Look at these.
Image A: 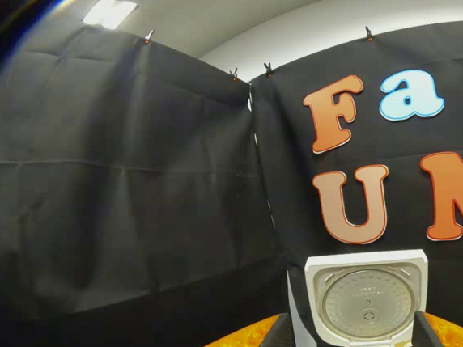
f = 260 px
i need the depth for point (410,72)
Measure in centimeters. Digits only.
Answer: 70.5
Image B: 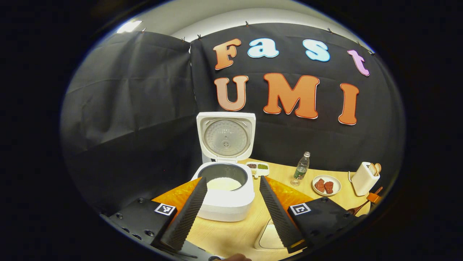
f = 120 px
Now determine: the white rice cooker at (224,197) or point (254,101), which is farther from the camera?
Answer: point (254,101)
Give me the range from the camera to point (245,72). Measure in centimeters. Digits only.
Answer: 72.7
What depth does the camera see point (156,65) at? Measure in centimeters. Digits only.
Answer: 61.2
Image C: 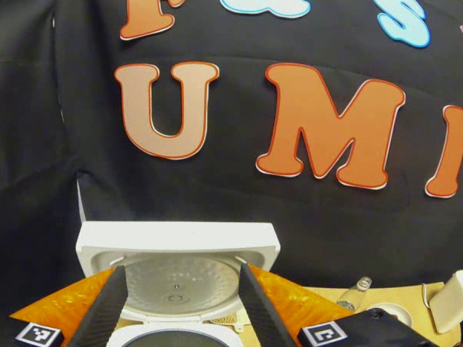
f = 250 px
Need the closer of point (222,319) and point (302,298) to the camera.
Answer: point (302,298)
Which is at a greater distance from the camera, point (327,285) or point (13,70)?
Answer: point (327,285)
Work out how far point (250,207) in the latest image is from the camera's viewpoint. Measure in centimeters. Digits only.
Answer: 66.2
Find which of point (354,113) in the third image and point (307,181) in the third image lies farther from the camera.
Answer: point (307,181) in the third image
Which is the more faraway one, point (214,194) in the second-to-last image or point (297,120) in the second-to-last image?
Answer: point (297,120) in the second-to-last image
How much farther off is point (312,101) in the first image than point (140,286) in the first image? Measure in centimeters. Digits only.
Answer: 43.2
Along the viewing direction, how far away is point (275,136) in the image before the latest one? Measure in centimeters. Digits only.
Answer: 74.7
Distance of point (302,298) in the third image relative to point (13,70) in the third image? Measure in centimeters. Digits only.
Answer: 83.1
